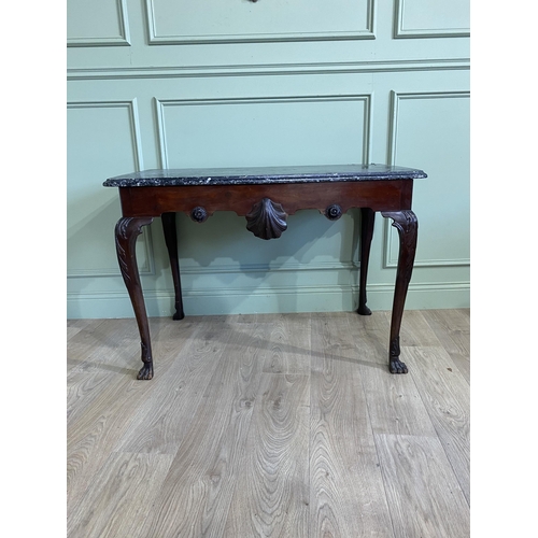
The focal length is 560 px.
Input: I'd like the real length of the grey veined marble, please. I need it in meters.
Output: 1.19
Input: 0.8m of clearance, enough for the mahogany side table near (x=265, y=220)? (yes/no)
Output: no
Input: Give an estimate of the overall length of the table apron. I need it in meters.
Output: 1.10
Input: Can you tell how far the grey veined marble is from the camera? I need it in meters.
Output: 2.11
